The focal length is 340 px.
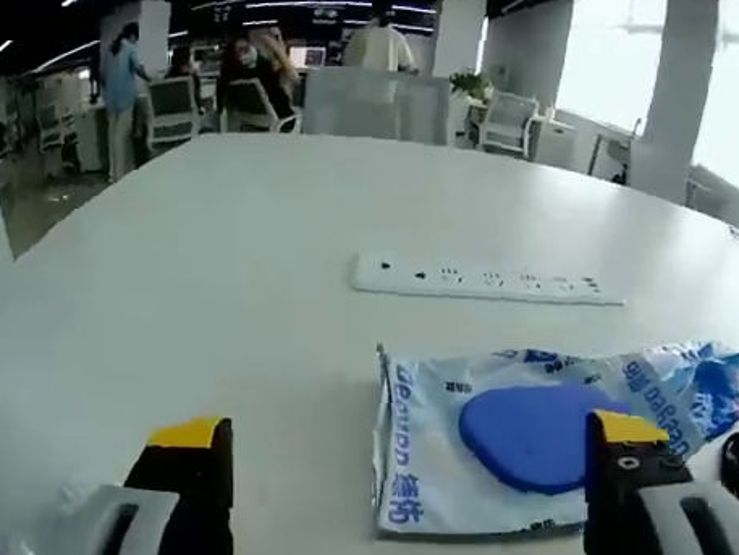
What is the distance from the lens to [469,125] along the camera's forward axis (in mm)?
3048

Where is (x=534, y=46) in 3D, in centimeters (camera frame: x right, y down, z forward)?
(233.1, -344.3, 376.0)

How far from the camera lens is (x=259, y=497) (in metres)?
0.138

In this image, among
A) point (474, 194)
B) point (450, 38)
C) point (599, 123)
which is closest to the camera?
point (474, 194)

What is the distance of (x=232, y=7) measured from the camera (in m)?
2.256

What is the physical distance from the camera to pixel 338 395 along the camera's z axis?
0.649 ft

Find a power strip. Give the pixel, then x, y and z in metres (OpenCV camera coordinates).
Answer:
(487, 279), at (0.114, 0.002, 0.317)

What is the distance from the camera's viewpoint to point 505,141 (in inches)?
111.14

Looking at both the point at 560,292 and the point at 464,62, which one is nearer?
the point at 560,292

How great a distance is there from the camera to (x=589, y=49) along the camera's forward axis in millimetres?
2633

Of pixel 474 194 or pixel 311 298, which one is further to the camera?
pixel 474 194

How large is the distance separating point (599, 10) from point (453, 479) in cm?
452.4

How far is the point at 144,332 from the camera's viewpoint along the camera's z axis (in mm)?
218

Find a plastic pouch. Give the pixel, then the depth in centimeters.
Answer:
(422, 444), 16.3 centimeters

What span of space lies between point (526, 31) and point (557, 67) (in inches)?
50.03

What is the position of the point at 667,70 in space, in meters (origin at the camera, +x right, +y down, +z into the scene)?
(2.385, -1.730, 1.588)

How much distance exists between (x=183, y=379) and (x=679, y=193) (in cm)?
168.9

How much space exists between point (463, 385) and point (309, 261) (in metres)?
0.184

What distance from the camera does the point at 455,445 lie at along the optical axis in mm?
163
